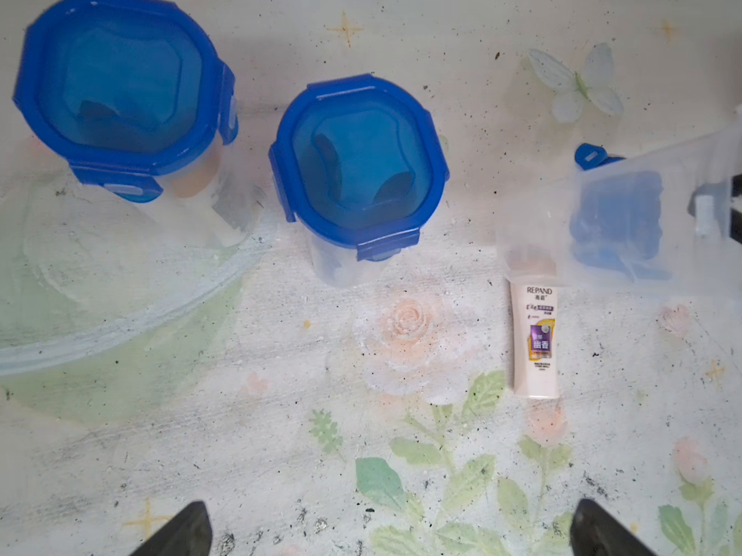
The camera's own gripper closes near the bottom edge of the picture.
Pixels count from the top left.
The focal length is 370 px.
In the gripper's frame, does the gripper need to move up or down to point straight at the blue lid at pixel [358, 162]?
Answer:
For pointing at the blue lid at pixel [358, 162], the required vertical shift in the gripper's own frame is up.
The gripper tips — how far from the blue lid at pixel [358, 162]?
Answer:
The straight-line distance between the gripper tips and the blue lid at pixel [358, 162] is 15.3 cm.
